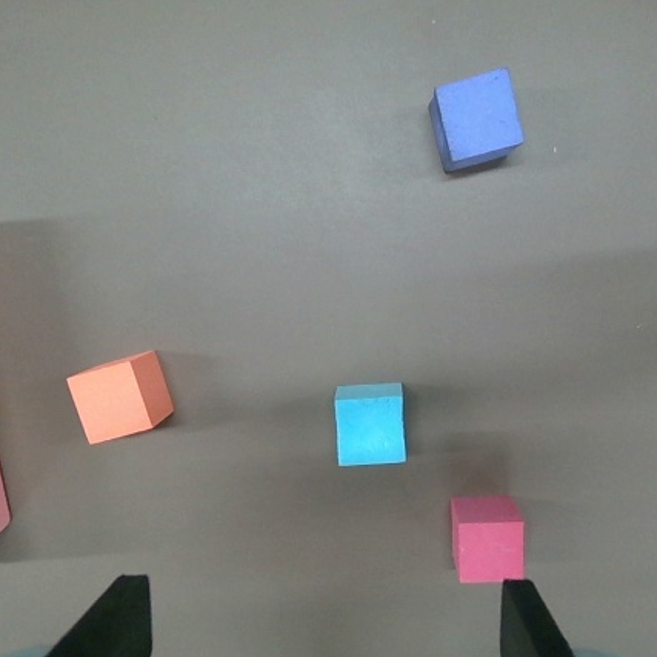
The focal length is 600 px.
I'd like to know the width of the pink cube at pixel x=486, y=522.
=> 0.062 metres
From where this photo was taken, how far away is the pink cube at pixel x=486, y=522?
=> 0.525 metres
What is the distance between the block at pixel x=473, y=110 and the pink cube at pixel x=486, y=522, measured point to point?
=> 0.344 metres
